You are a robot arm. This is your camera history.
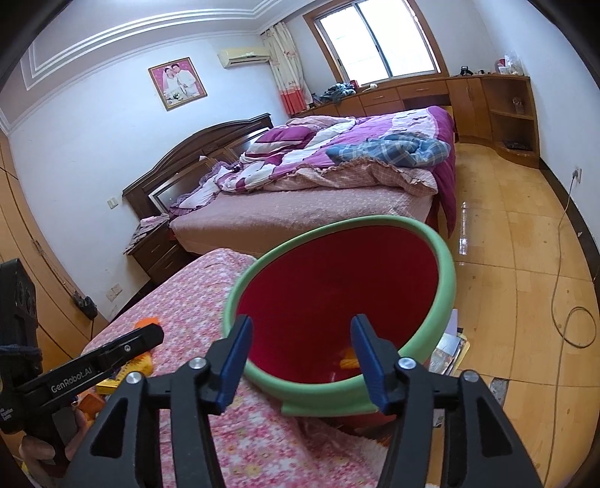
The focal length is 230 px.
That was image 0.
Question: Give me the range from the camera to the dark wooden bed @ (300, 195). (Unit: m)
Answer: 0.85

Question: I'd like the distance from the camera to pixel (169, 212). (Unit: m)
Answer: 1.85

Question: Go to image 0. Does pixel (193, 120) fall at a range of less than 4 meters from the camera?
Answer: yes

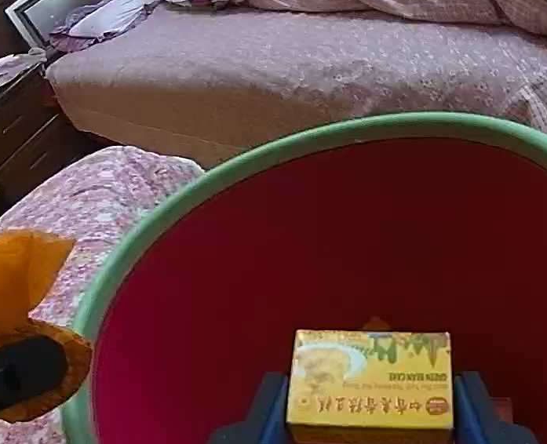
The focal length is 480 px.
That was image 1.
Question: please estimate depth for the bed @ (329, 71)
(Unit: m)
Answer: 0.65

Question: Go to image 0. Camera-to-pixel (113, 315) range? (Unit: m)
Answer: 1.64

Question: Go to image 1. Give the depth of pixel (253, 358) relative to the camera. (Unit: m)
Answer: 0.31

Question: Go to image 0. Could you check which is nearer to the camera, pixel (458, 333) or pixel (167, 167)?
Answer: pixel (458, 333)

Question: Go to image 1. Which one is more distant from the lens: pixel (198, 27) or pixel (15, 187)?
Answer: pixel (15, 187)

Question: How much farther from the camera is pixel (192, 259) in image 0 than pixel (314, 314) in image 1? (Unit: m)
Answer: 1.57

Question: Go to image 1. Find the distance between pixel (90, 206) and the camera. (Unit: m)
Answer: 0.37

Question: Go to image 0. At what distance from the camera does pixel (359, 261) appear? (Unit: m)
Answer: 0.33

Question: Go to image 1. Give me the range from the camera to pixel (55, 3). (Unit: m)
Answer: 1.86

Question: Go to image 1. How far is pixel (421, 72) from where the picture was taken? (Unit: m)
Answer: 0.54

